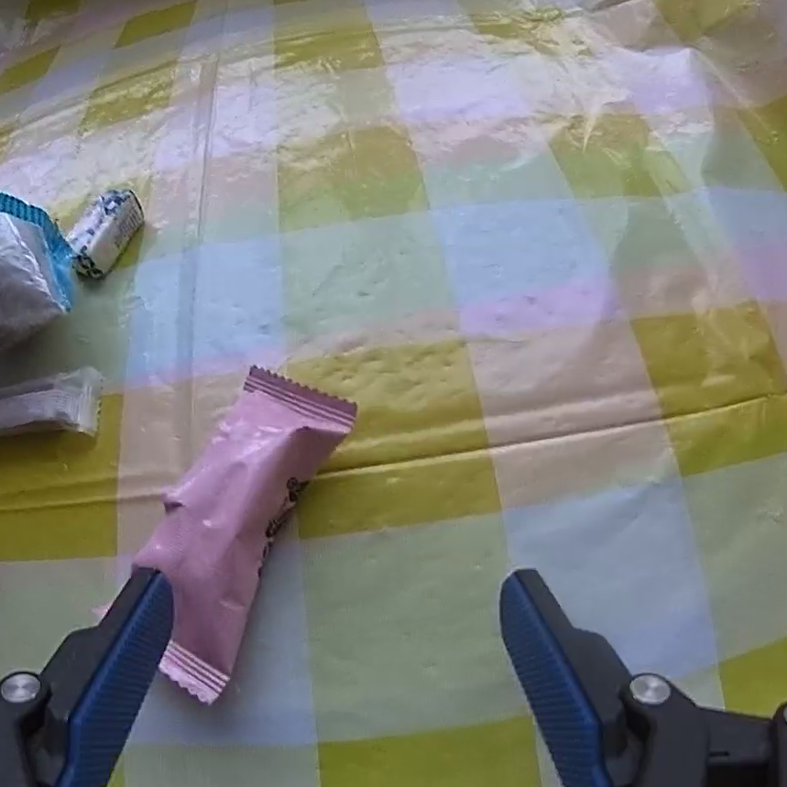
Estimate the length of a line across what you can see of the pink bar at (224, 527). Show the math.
Physical size ≈ 3.0 cm
Opposite edges: (163, 498), (269, 549)
Size in pixels = √((269 − 163)² + (549 − 498)²) = 118 px
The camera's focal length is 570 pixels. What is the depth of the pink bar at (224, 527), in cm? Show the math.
Distance from the camera = focal length × physical size ÷ size in pixels = 570 × 3.0 ÷ 118 = 14.5 cm
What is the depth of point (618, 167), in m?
0.192
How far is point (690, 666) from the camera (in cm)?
12.2
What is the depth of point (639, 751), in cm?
6.3
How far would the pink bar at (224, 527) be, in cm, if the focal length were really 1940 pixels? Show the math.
Distance from the camera = focal length × physical size ÷ size in pixels = 1940 × 3.0 ÷ 118 = 49.3 cm
